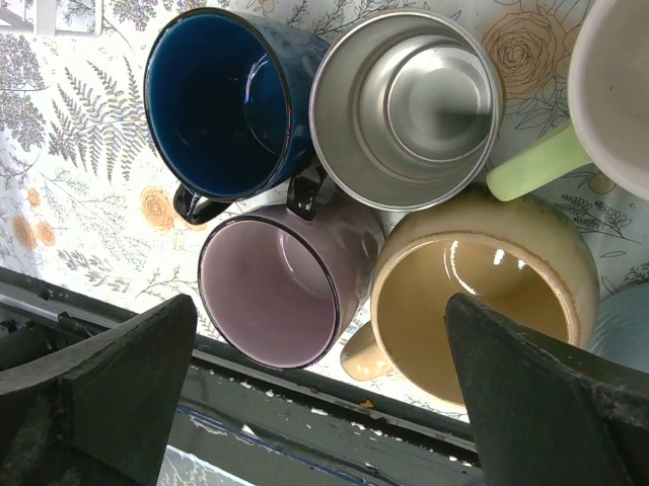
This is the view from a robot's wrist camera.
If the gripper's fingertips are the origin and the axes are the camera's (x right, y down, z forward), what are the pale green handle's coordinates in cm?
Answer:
(8.2, -5.0, 0.2)
